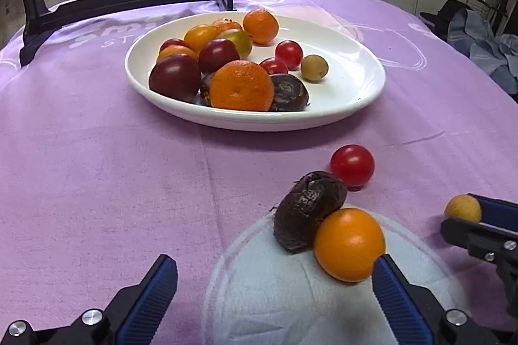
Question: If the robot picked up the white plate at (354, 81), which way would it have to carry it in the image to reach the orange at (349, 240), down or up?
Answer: down

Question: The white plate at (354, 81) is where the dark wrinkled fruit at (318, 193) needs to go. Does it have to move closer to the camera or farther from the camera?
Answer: farther

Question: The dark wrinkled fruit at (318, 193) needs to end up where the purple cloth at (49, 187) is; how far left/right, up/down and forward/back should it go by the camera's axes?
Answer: 0.184 m left / 0.003 m up / 0.021 m forward

